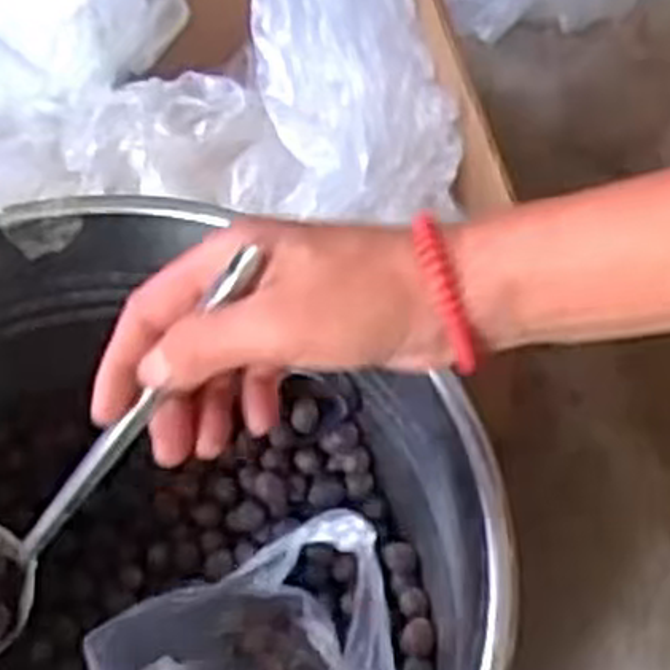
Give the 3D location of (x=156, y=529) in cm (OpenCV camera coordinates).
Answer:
(-8.3, 9.0, 56.8)

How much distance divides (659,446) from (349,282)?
470 mm

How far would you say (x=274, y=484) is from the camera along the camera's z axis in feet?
1.833

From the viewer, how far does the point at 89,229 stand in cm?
53.5

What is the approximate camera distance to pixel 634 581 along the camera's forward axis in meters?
0.729

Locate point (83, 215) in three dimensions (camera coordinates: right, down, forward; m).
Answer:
(-0.112, -0.053, 0.529)

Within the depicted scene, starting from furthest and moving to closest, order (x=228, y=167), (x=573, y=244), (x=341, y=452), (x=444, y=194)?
(x=228, y=167) > (x=444, y=194) > (x=341, y=452) > (x=573, y=244)

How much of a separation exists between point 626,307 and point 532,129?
0.629 metres

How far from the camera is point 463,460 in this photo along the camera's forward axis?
1.489 feet

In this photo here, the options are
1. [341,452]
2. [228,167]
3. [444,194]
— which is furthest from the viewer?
[228,167]

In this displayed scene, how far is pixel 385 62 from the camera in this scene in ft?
2.103

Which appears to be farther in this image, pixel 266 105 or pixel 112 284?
pixel 266 105

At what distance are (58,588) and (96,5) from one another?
1.087ft

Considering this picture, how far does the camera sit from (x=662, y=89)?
38.86 inches

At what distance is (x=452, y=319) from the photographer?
1.239ft

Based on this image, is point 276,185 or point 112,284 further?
point 276,185

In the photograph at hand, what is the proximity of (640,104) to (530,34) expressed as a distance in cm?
11.1

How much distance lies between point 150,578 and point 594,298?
0.281m

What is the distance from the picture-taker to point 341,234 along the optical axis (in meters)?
0.389

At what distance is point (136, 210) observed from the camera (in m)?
0.530

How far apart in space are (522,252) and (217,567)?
253 millimetres

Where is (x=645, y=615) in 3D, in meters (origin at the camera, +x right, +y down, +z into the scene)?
(0.187, 0.167, 0.725)

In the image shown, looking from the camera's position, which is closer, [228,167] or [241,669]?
[241,669]
